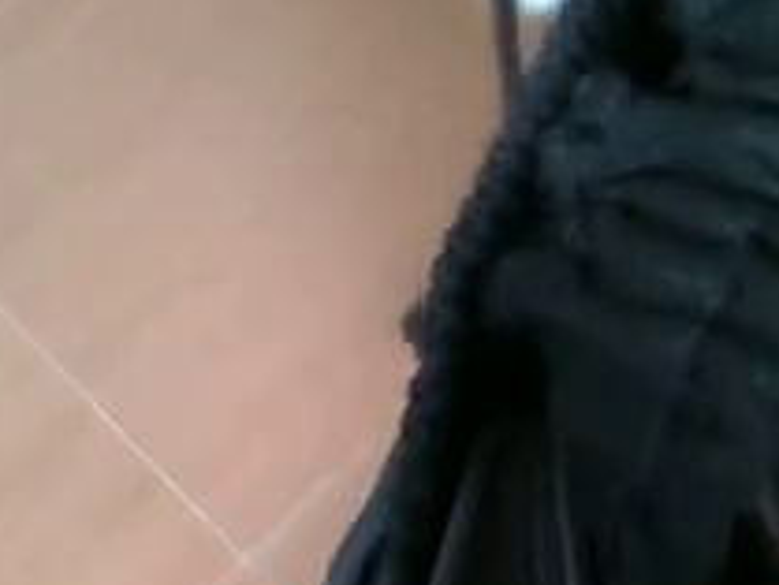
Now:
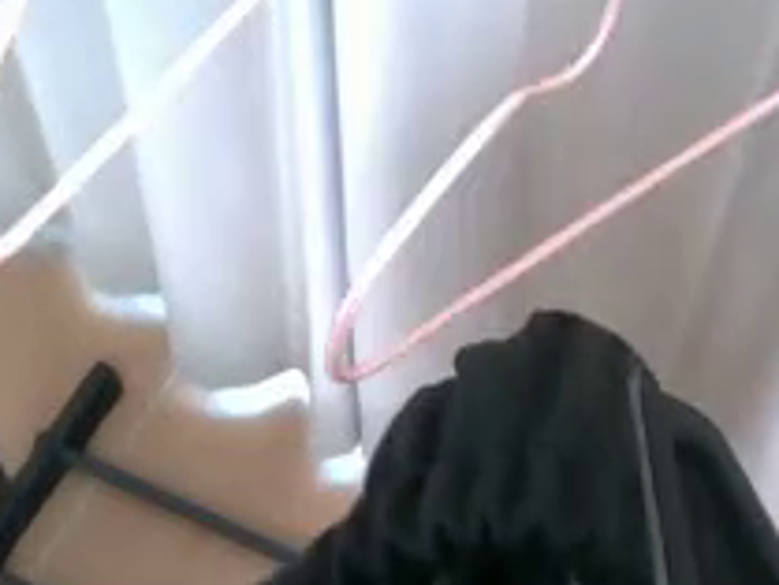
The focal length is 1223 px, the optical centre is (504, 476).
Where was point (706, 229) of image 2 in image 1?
out of view
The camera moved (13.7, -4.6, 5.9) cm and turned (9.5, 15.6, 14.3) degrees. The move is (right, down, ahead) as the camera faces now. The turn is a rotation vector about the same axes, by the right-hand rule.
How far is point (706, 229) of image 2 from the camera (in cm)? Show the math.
In image 1: out of view, so can't triangulate
Depth ≈ 97.3 cm
